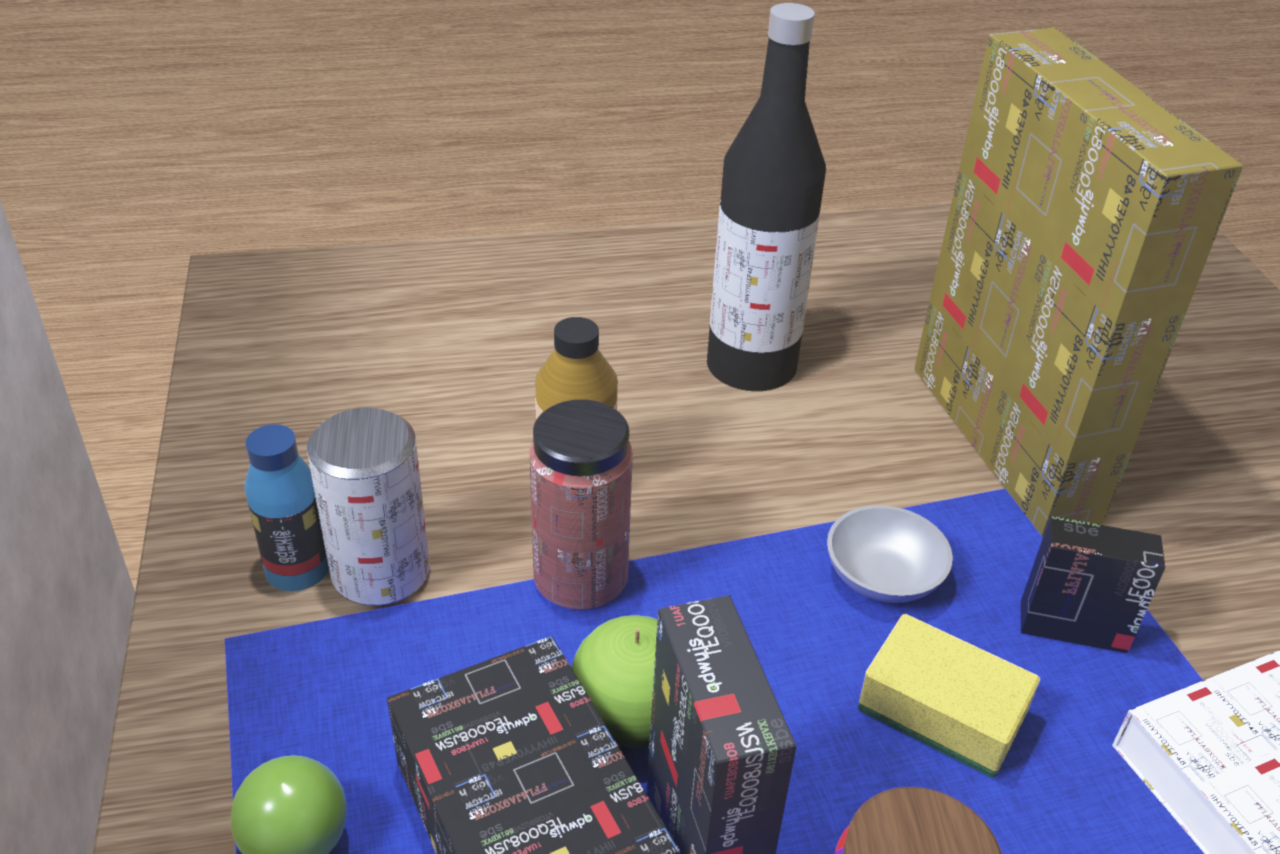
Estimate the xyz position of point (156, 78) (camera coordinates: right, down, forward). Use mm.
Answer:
(-1191, -859, 3047)

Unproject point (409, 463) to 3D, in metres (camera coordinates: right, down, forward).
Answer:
(-0.142, 0.022, 0.760)

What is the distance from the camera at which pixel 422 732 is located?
0.668 metres

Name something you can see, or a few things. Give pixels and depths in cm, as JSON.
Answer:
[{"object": "box", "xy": [1091, 584], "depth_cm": 77.7}]

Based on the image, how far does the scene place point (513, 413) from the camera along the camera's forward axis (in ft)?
3.202

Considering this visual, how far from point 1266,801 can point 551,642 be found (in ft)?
1.341

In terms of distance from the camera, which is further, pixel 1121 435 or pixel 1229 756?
pixel 1121 435

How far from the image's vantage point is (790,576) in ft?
2.794

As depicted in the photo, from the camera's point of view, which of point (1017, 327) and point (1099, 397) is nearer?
point (1099, 397)

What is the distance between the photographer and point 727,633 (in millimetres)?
601

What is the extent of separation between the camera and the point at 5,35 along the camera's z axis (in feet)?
10.524

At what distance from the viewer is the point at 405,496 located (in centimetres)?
76.9

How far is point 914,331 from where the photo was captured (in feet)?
3.538

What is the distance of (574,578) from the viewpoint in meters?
0.796

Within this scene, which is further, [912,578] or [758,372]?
[758,372]

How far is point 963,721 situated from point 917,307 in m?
0.480

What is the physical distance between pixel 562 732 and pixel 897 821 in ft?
0.663

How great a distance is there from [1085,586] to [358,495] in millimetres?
456
